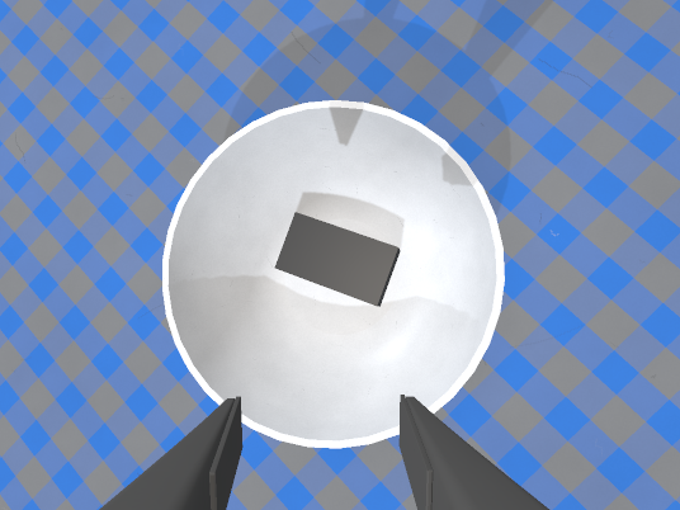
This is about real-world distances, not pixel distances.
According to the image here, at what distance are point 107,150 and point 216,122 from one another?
6.6cm

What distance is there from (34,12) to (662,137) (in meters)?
0.350

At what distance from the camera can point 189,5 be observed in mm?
301

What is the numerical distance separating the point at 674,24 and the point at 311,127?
0.175 meters

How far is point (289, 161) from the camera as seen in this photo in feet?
0.838

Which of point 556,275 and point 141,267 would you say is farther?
point 141,267

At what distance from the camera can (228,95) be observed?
0.291 meters

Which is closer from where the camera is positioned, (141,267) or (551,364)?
(551,364)

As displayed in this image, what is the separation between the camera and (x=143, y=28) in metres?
0.304

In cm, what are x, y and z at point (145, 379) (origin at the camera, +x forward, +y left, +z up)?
(28.2, 10.4, -6.6)

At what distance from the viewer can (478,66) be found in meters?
0.270

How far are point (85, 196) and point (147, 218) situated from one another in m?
0.042

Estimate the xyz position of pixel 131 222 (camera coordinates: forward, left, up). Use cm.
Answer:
(29.3, 11.5, 1.8)

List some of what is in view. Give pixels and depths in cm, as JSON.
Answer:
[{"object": "bowl", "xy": [306, 330], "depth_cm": 26.6}, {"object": "block", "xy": [338, 259], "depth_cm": 25.1}]

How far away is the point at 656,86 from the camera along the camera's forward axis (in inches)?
10.03

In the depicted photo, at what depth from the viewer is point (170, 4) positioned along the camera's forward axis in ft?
0.994

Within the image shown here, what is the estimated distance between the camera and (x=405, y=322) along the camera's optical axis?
25.7 centimetres
